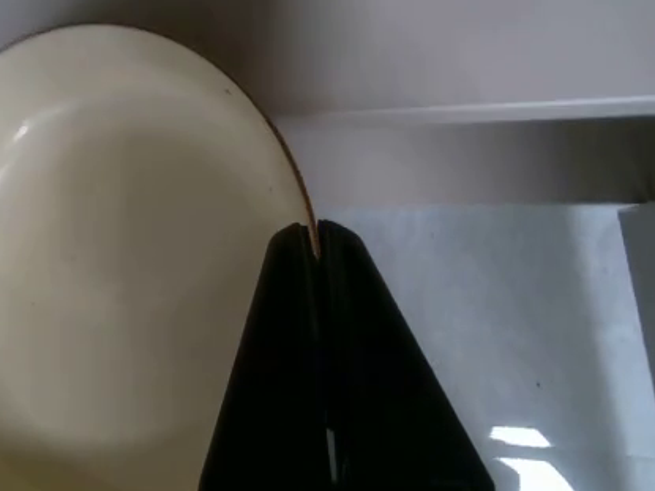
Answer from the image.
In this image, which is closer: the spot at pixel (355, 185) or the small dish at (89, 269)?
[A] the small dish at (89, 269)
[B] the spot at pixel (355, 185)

A

